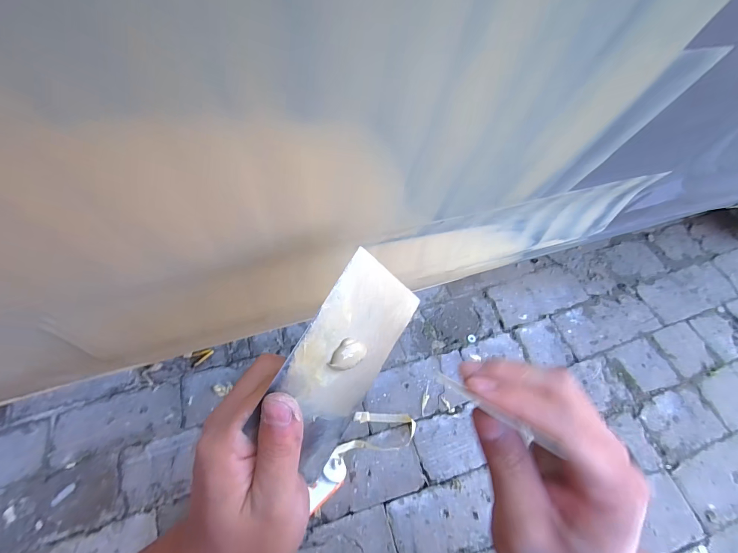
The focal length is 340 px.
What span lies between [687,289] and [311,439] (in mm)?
980

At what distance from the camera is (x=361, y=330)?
0.734 feet

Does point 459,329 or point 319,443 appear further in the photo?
point 459,329

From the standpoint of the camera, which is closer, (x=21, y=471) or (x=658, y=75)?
(x=658, y=75)

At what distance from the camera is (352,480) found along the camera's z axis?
0.623 meters

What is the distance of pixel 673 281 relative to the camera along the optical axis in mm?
814

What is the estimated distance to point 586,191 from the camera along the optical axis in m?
0.329

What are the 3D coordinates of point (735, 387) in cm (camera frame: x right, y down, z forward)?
(75.2, 22.8, 70.0)

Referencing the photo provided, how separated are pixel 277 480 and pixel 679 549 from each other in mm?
793

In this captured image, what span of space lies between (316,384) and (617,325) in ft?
2.647

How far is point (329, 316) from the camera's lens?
8.09 inches

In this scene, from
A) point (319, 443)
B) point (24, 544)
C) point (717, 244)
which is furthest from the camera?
point (717, 244)

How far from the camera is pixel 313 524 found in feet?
1.925

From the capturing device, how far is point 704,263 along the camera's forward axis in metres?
0.825

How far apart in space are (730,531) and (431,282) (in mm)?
721

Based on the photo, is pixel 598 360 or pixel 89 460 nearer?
pixel 89 460

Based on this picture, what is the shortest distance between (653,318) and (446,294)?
46.3 centimetres

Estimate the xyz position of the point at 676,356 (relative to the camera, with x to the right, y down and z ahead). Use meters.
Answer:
(0.661, 0.172, 0.731)

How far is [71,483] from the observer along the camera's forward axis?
606 mm

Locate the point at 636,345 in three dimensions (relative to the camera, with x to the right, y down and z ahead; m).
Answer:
(0.584, 0.150, 0.745)

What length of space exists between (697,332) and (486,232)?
747mm

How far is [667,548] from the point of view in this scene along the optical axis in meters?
0.587

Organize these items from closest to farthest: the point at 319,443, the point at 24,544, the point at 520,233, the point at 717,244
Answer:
1. the point at 319,443
2. the point at 520,233
3. the point at 24,544
4. the point at 717,244
